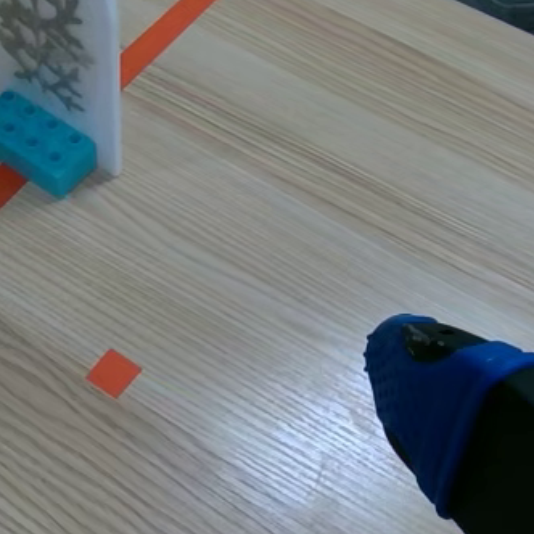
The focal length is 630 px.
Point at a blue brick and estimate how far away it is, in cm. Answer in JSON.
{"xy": [55, 155], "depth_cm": 33.9}
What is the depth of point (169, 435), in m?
0.30
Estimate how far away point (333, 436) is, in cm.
30.5
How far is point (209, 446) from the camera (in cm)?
29.6
